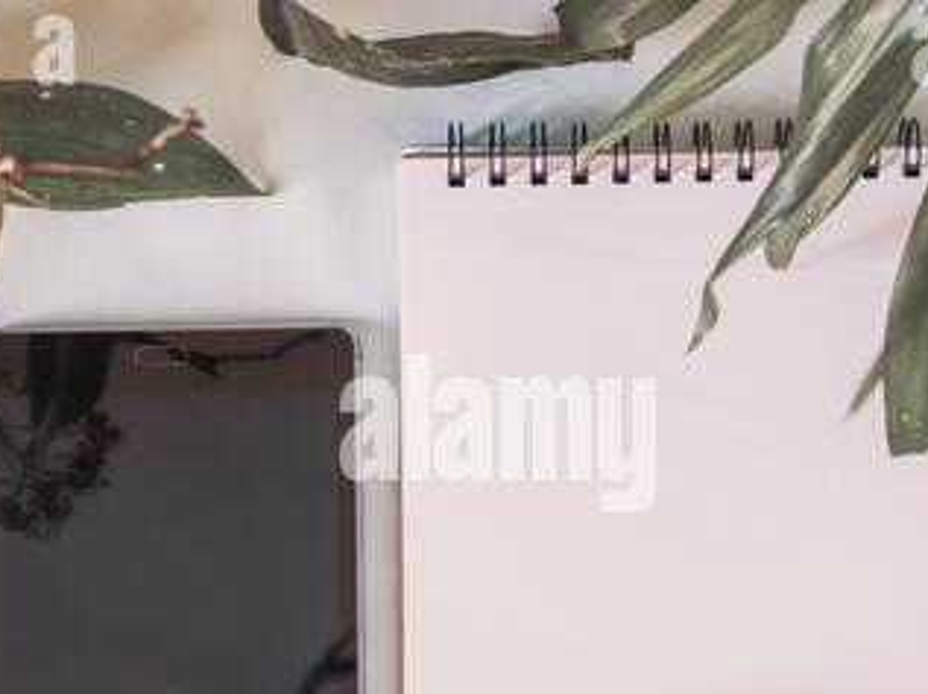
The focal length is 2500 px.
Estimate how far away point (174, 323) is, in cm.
74.6
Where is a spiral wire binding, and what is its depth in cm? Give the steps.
Location: (660, 153)
Endpoints: (449, 159), (923, 153)
Size in pixels = sqrt((923 - 449)**2 + (159 - 153)**2) = 474 px
Actual size ~ 13.9 cm
Distance = focal length * actual size / size in pixels = 2500 * 13.9 / 474 = 73.3 cm
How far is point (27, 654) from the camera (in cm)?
74.2
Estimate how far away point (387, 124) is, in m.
0.744
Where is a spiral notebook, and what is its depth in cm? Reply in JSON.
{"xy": [665, 493], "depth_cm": 73.4}
